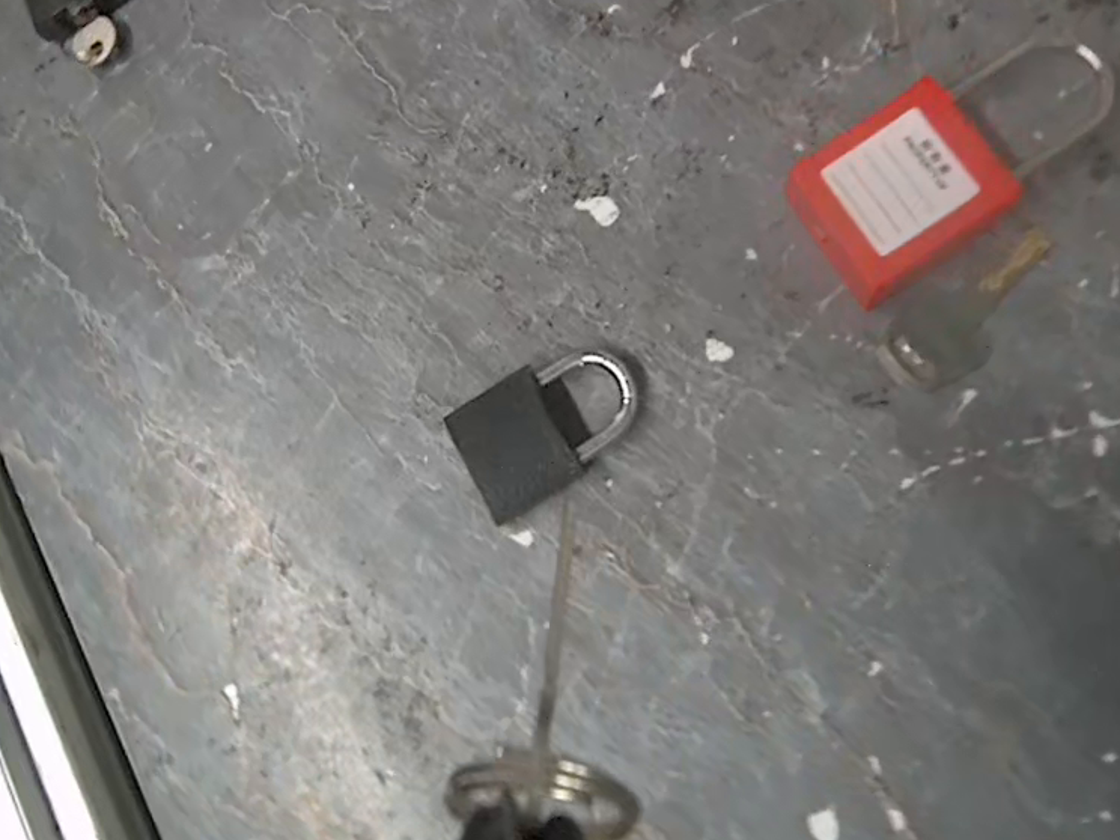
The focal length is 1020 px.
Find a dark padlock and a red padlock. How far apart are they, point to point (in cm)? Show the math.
Dark padlock: at (520, 434), depth ~ 27.2 cm
Red padlock: at (911, 182), depth ~ 26.2 cm
Offset across the image ~ 11.9 cm
Depth offset = 27.2 - 26.2 = 1.0 cm
Total distance = sqrt(offset across the image**2 + depth offset**2) = sqrt(11.9**2 + 1.0**2) = 11.9 cm
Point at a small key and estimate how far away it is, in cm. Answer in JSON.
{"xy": [932, 345], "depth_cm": 26.9}
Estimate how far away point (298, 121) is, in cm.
32.5
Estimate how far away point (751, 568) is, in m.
0.264
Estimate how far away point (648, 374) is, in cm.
28.3
